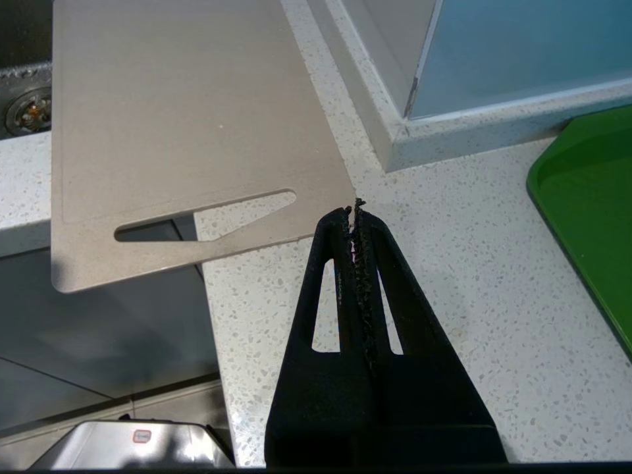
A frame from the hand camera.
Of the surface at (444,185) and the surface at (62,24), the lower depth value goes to the surface at (444,185).
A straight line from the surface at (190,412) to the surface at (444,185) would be 103 cm long.
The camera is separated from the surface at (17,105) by 72 cm.
